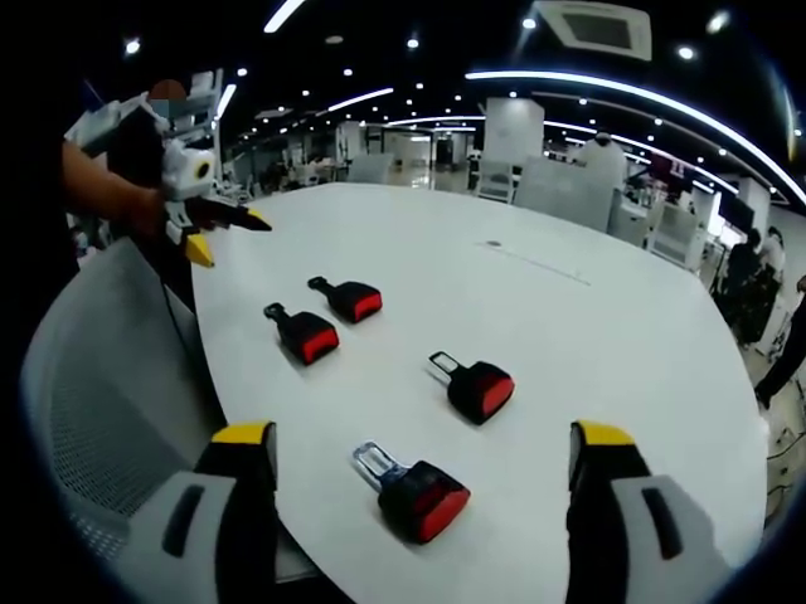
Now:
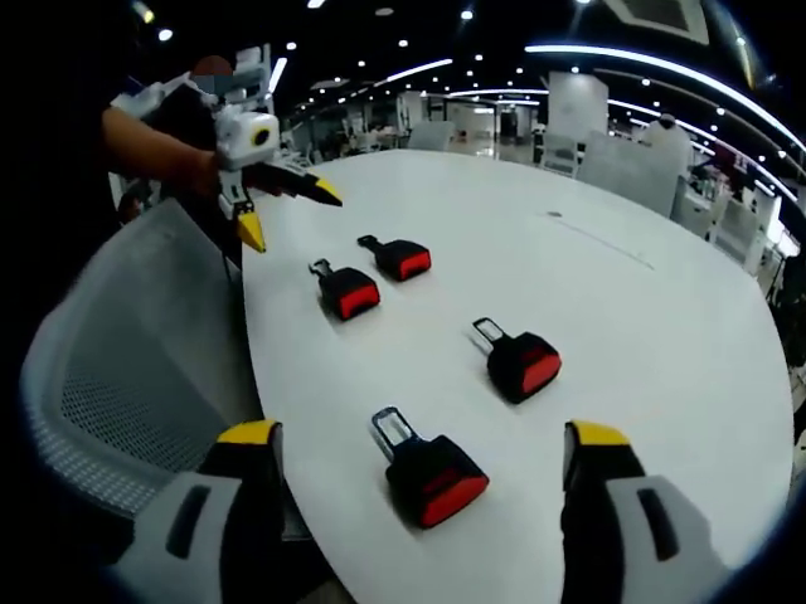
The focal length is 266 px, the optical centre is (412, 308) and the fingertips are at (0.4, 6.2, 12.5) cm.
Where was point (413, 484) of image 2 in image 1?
[404, 505]
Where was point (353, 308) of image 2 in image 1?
[315, 352]
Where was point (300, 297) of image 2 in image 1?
[260, 339]
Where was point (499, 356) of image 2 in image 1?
[457, 385]
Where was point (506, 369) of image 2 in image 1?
[465, 396]
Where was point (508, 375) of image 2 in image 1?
[468, 401]
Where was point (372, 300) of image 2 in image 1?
[331, 343]
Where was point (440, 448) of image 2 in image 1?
[422, 471]
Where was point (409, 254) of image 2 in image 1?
[362, 296]
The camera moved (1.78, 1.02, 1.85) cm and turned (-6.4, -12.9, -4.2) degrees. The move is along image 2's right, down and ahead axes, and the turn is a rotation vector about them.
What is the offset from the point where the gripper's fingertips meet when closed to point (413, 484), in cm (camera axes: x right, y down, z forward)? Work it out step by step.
In image 1: (404, 505)
Lens distortion: too large to triangulate
Depth ≈ 12.4 cm
Right of the camera ≈ 0.0 cm
Down from the camera ≈ 9.7 cm
From the fingertips = (right, down, depth) − fingertips = (0.0, 9.7, 12.4) − (0.4, 6.2, 12.5) = (-0.4, 3.5, -0.1) cm
Would the fingertips close on that exact spot? no
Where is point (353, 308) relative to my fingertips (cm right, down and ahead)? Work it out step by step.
In image 1: (315, 352)
Lens distortion: too large to triangulate
Depth ≈ 27.0 cm
Right of the camera = (x − centre x) × depth ÷ focal length = (353 − 412) × 27.0 ÷ 266 = -6.0 cm
Down from the camera = (y − centre y) × depth ÷ focal length = (308 − 308) × 27.0 ÷ 266 = 0.0 cm
From the fingertips = (right, down, depth) − fingertips = (-6.0, 0.0, 27.0) − (0.4, 6.2, 12.5) = (-6.4, -6.2, 14.5) cm
Would the fingertips close on that exact spot? no
